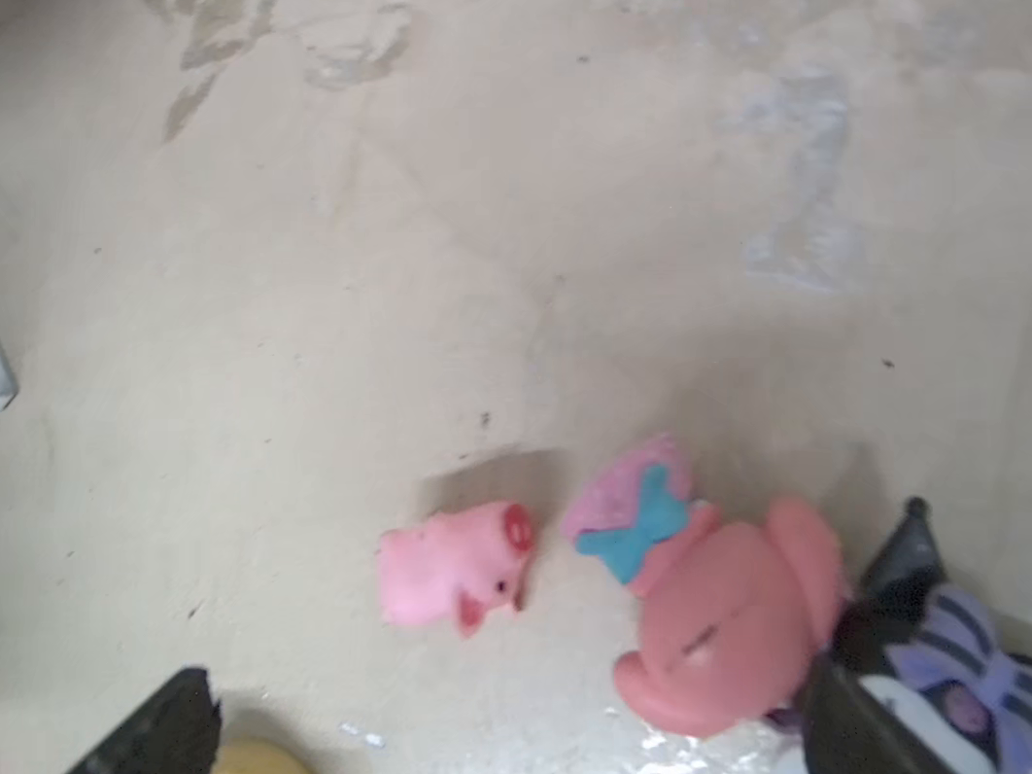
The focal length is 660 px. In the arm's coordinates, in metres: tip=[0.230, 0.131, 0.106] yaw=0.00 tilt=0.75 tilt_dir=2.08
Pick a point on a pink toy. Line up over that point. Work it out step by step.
Pink toy: at (453, 565)
Going straight down, the gripper lands at: (622, 615)
Gap right in the picture ≈ -0.043 m
Gap up in the picture ≈ 0.009 m
Picture right, in the arm's axes = (cos(yaw), sin(yaw)) = (cos(0.00), sin(0.00)) = (1.000, 0.000)
Picture up, in the arm's axes = (-sin(yaw), cos(yaw)) = (0.000, 1.000)
Move = gap right · picture right + gap up · picture up = -0.043 · (1.000, 0.000) + 0.009 · (0.000, 1.000) = (-0.043, 0.009) m
Target = tip + move = (0.230, 0.131) + (-0.043, 0.009) = (0.187, 0.140) m
Distance to move = √((-0.043)² + 0.009²) = 0.044 m
Lined up before moving (within 0.02 m)? 0.044 ≥ 0.02, so no
